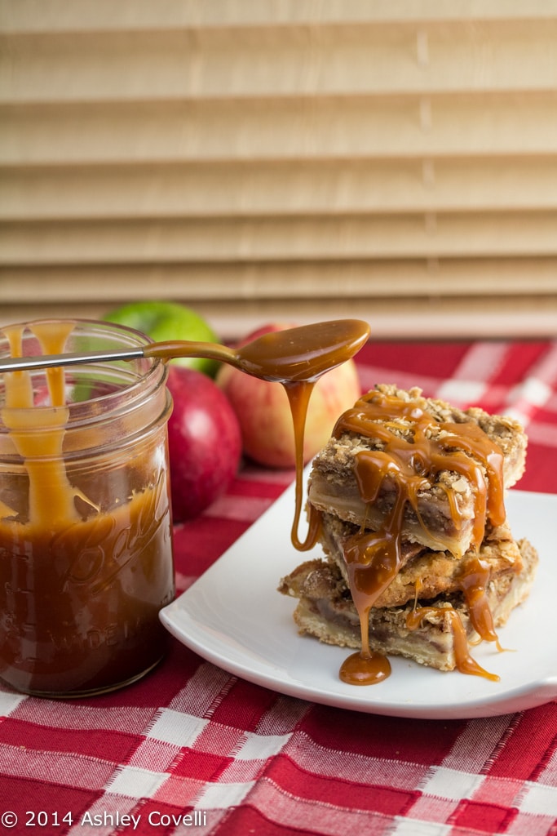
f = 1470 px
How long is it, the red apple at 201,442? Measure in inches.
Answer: 3 inches
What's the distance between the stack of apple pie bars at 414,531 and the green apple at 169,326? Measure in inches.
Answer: 10 inches
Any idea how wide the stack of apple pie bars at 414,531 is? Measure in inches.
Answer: 4 inches
